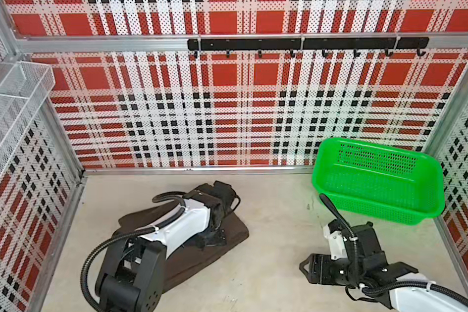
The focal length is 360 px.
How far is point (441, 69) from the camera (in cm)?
100.6
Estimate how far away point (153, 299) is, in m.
0.593
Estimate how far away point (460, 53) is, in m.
0.969
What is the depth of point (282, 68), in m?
1.014
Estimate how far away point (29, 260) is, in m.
1.010
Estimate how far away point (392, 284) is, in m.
0.614
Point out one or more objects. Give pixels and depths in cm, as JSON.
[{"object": "black hook rail", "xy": [259, 44], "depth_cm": 90.8}, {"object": "green plastic basket", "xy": [395, 183], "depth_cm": 119.5}]
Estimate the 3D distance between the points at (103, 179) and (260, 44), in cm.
69.6
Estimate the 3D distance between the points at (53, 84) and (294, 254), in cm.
79.7
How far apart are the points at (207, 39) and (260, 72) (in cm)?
18.9
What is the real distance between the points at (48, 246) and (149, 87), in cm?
57.2
